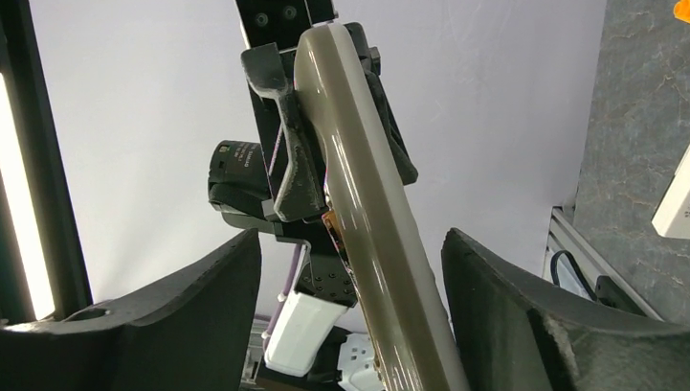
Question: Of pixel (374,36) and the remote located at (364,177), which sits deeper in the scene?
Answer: Pixel (374,36).

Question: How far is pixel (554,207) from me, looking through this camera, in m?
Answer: 0.690 m.

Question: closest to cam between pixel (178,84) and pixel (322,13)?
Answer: Pixel (322,13).

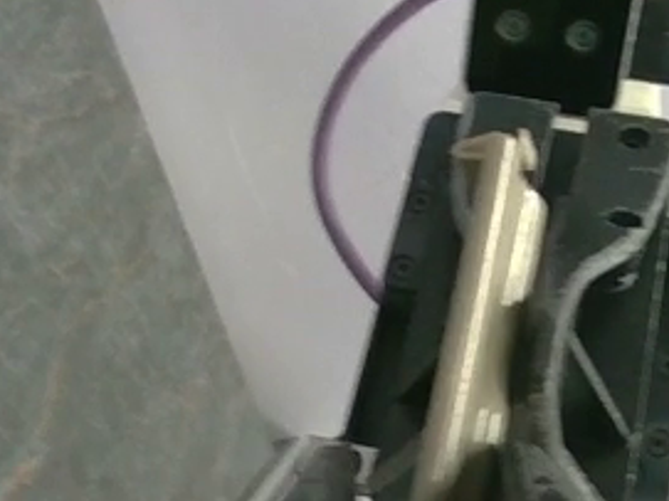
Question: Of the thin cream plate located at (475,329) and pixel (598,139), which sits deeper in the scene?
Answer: Pixel (598,139).

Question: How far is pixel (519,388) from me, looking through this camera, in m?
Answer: 0.146 m.

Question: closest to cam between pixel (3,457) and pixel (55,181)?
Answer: Pixel (3,457).

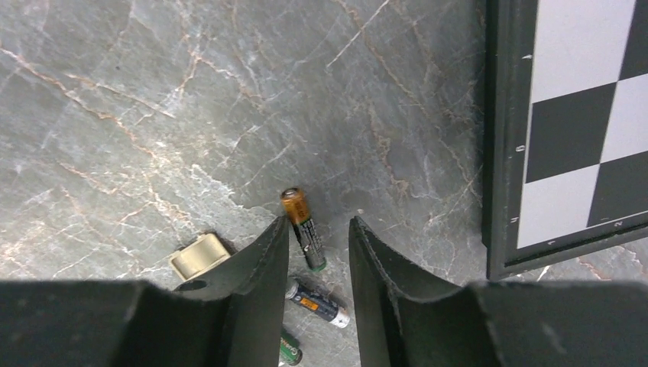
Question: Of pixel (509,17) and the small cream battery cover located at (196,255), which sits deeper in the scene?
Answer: The small cream battery cover located at (196,255).

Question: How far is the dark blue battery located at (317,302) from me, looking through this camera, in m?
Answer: 0.167 m.

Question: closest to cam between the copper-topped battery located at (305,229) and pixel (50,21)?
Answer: Pixel (50,21).

